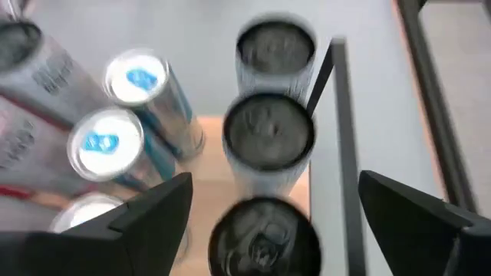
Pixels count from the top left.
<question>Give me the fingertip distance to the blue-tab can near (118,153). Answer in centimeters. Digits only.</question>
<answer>11.4</answer>
